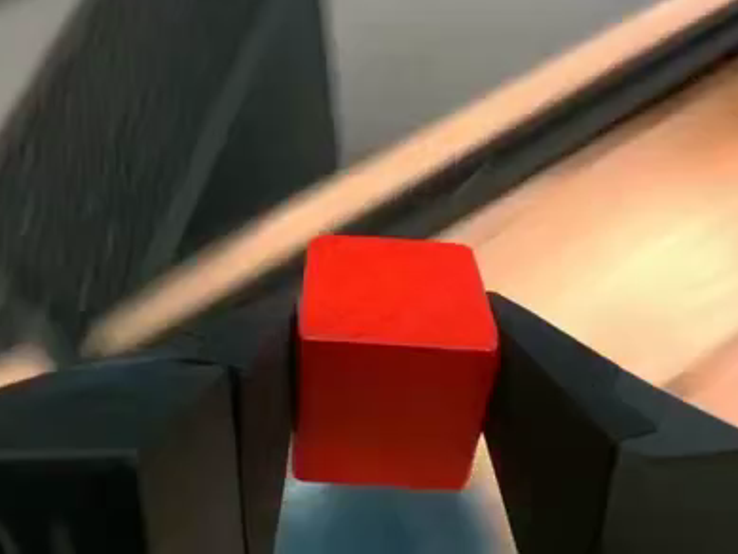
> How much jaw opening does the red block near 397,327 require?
approx. 1.1 in
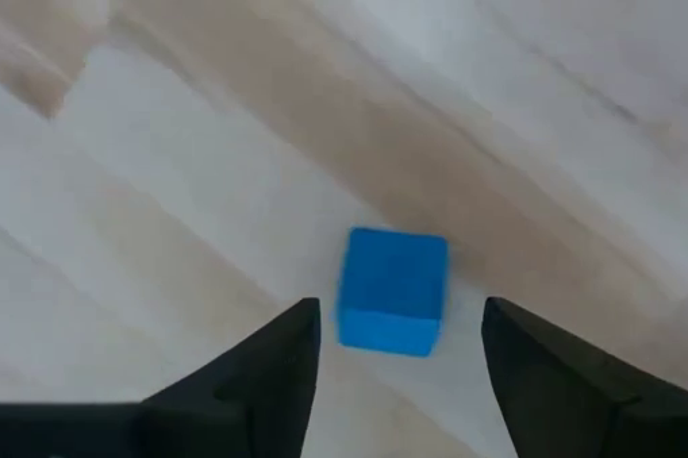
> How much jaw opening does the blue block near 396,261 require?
approx. 1.2 in
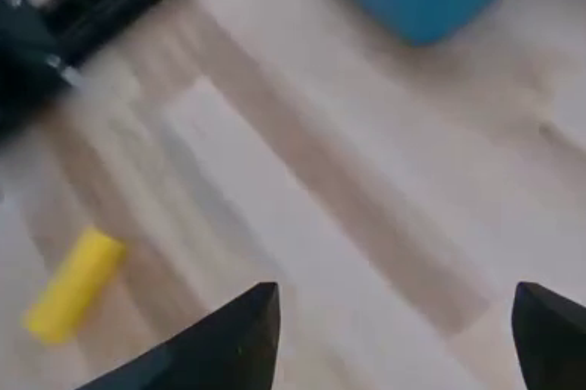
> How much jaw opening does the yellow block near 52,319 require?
approx. 1.1 in
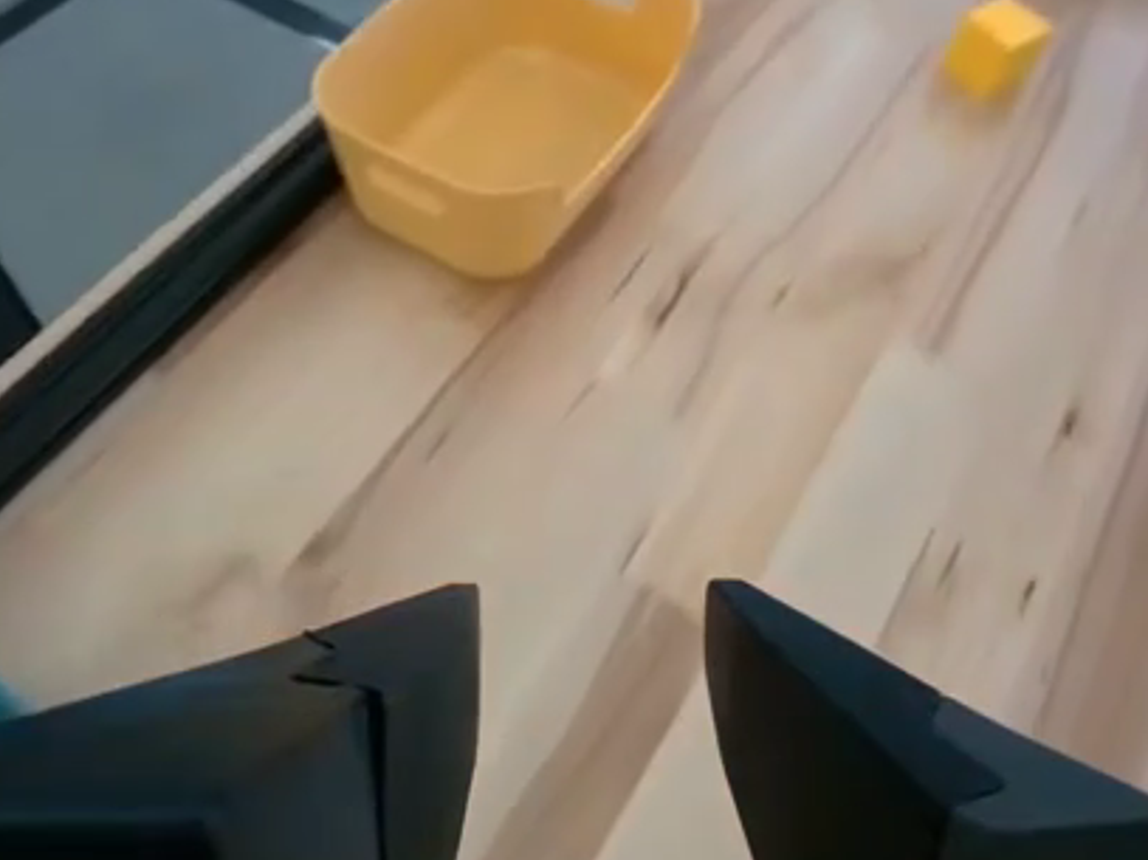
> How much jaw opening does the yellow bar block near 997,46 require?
approx. 1.5 in
